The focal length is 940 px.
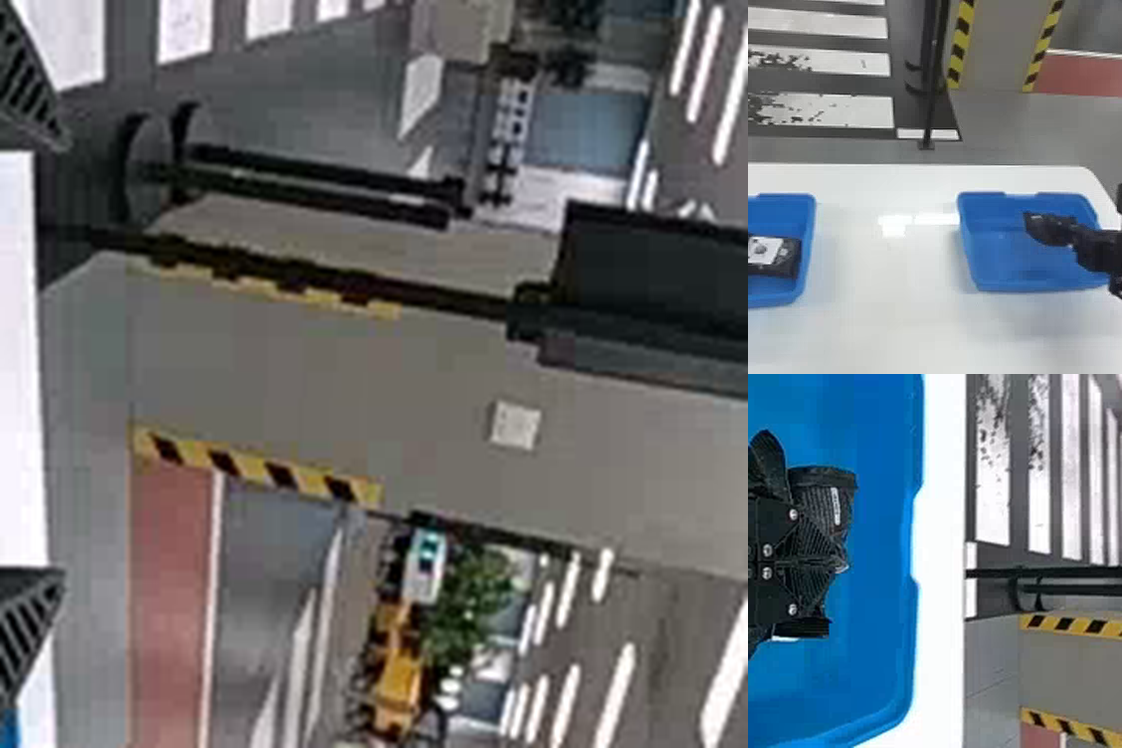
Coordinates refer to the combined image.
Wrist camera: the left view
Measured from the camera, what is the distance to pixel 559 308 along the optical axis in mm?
1726

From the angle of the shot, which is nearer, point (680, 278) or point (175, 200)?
point (680, 278)

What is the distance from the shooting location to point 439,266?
2776mm

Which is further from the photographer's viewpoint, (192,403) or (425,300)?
(192,403)

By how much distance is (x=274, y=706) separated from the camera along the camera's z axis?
6410 mm

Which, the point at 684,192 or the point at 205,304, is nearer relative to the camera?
the point at 205,304

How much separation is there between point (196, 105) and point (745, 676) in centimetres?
394.9

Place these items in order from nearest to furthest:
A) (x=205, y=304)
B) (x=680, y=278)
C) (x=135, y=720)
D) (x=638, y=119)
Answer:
(x=680, y=278) → (x=205, y=304) → (x=135, y=720) → (x=638, y=119)

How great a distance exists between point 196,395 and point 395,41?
3921 millimetres

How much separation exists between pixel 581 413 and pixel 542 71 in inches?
378.36

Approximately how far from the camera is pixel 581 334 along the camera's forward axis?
173.2 cm

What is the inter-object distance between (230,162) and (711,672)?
417.6 centimetres

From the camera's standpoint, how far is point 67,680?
114.50 inches

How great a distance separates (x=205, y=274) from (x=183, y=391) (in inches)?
15.18

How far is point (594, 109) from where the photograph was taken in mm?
11389

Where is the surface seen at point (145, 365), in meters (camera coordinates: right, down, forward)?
(-0.694, -0.027, 2.847)

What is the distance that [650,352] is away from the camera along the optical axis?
1.78 metres

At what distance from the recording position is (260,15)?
3.41 m

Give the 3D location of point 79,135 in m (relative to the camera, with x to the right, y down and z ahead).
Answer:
(-0.716, -0.581, 2.277)

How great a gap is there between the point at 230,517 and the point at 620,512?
2.18m

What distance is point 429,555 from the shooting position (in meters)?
10.04

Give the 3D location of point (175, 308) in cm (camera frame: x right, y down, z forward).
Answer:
(-58.3, -19.1, 275.4)

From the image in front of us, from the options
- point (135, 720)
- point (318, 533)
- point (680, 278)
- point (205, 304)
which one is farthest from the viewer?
point (318, 533)
